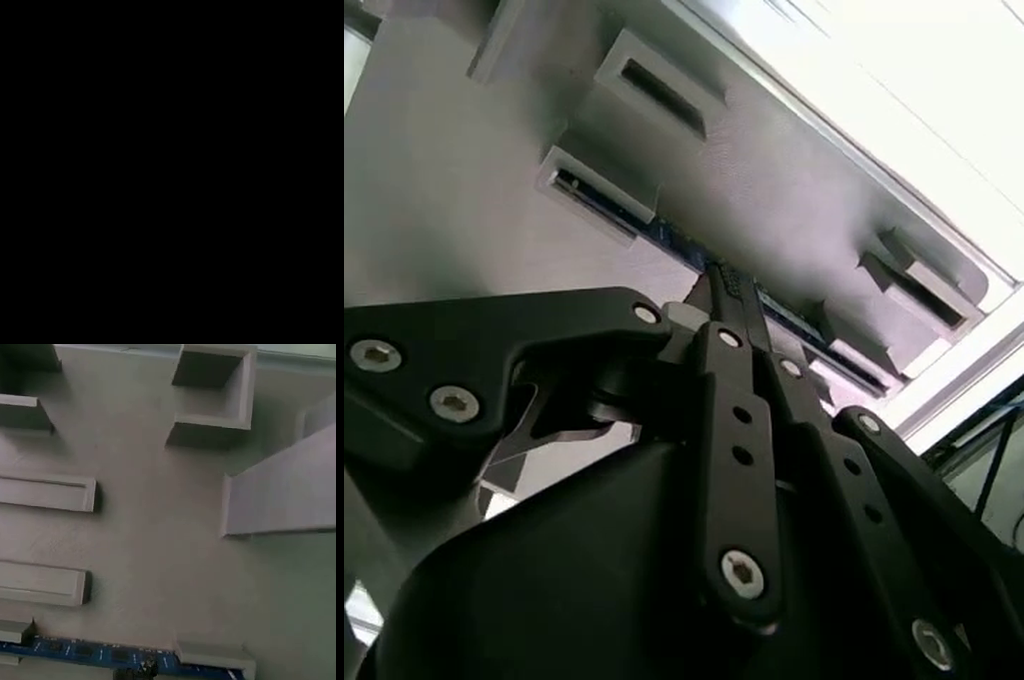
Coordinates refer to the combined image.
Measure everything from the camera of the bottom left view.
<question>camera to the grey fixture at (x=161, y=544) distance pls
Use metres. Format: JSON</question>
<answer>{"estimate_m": 0.21}</answer>
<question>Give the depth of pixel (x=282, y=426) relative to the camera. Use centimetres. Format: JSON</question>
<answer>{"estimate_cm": 22}</answer>
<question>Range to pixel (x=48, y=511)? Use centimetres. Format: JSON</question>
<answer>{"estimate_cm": 20}</answer>
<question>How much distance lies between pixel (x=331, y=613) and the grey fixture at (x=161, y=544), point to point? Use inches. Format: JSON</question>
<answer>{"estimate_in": 4}</answer>
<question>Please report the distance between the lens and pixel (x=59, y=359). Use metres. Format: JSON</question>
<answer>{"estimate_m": 0.21}</answer>
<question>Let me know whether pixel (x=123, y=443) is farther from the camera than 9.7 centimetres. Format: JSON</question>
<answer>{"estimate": true}</answer>
